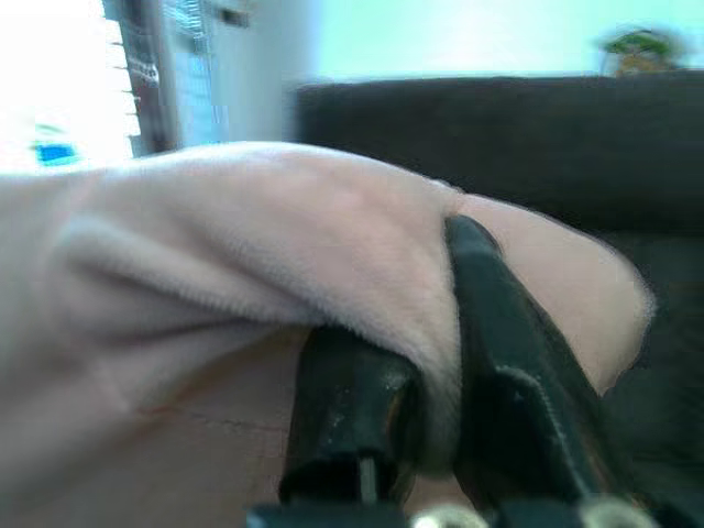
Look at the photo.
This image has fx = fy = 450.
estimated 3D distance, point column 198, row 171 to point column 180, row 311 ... 23 mm
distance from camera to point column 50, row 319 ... 76 mm
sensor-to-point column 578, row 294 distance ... 83 mm
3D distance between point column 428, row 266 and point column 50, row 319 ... 65 mm
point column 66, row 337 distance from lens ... 76 mm
